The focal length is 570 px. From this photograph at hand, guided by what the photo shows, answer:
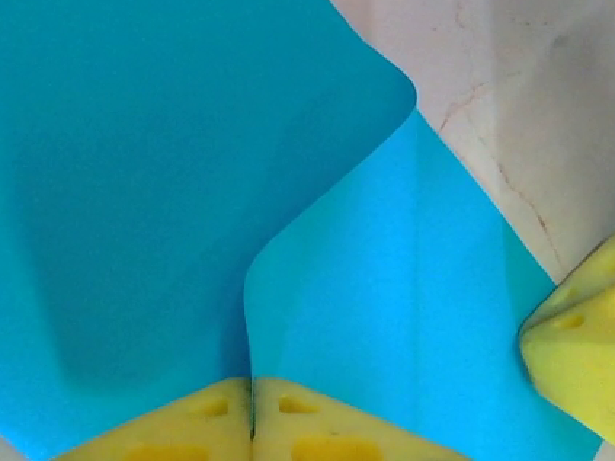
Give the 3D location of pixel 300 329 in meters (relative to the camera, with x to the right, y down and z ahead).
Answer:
(-0.002, 0.018, 0.109)

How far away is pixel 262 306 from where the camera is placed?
10.6 centimetres

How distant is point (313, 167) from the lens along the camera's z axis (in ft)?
0.368

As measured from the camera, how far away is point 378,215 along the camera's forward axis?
0.386ft

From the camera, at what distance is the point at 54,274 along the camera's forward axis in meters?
0.090

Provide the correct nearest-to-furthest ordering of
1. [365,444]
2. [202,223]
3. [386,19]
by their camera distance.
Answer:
[365,444], [202,223], [386,19]

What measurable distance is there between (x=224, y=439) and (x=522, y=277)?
3.48 inches

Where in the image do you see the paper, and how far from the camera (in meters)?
(71, 138), 0.091 meters

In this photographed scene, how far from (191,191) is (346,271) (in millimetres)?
34

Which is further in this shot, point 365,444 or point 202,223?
point 202,223

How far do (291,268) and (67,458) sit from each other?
0.174 ft

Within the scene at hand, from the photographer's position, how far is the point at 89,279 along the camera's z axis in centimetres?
9.3

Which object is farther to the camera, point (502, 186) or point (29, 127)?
point (502, 186)

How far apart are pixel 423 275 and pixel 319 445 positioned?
57mm

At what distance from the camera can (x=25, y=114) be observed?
0.088 meters

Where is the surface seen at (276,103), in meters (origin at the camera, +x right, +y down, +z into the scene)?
(-0.006, -0.024, 0.109)

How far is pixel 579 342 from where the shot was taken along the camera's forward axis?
0.116 metres

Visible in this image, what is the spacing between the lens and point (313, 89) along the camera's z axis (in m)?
0.113
